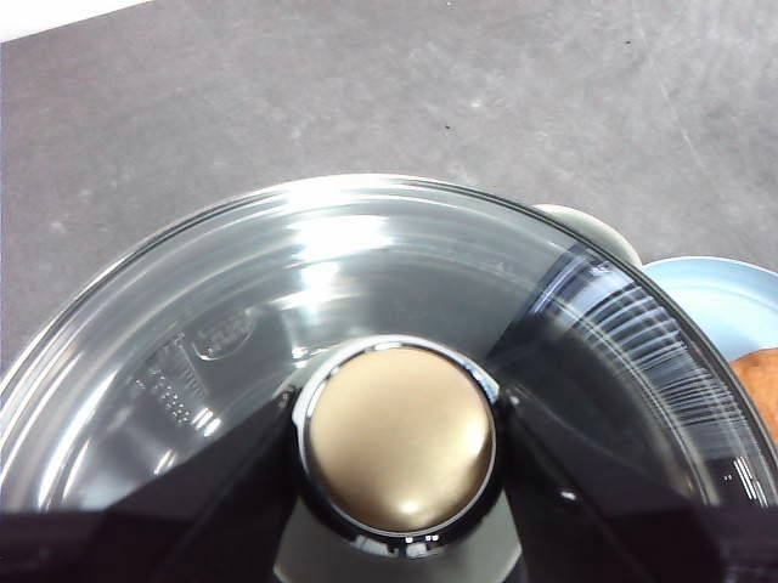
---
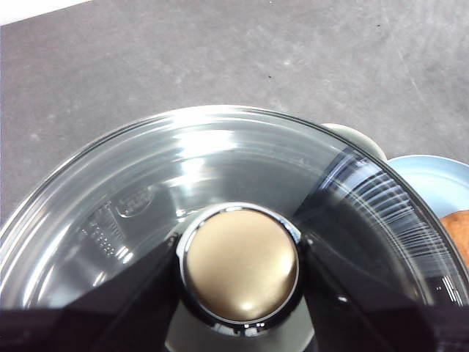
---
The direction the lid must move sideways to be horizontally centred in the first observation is right.
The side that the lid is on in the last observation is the left.
